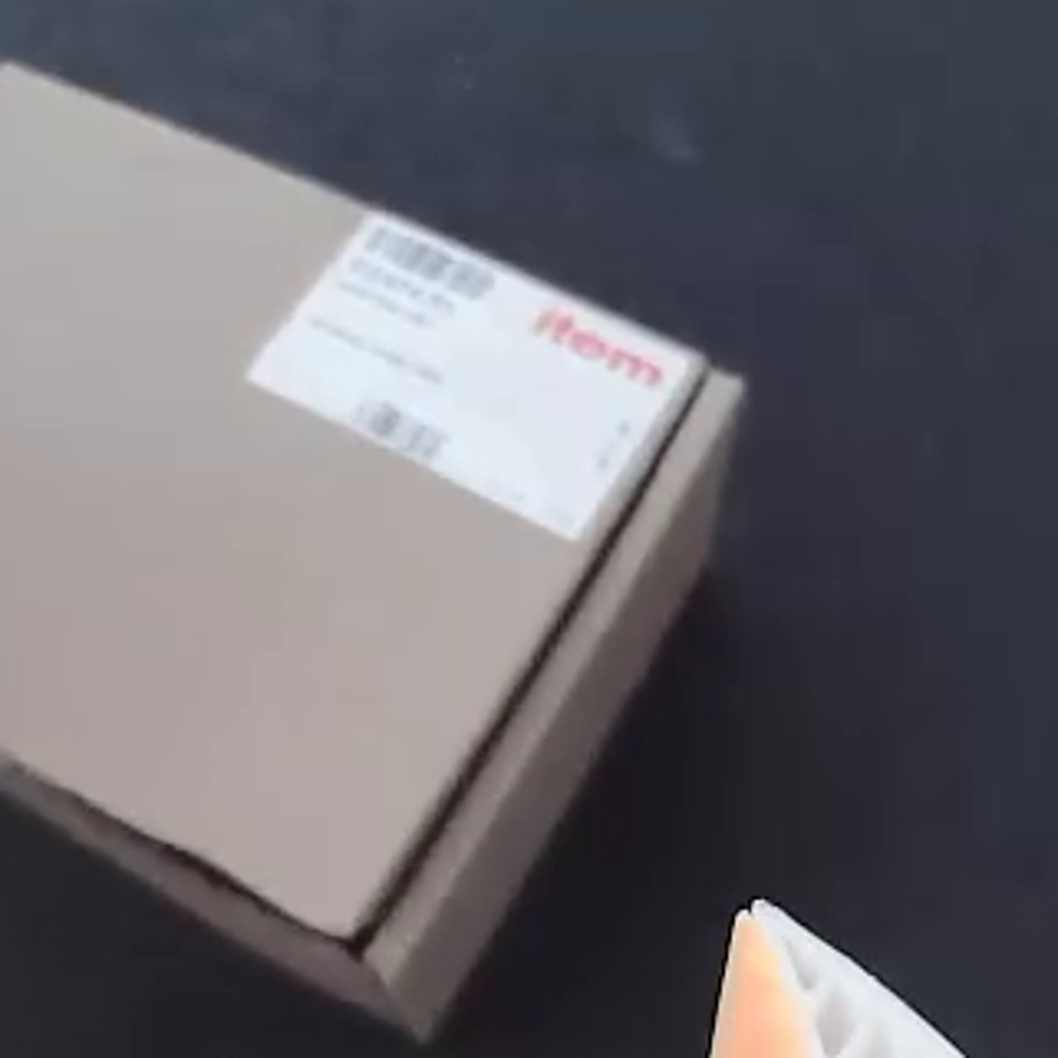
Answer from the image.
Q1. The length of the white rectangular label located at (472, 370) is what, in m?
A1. ~0.07 metres.

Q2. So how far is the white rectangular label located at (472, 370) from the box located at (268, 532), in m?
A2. ~0.05 metres.

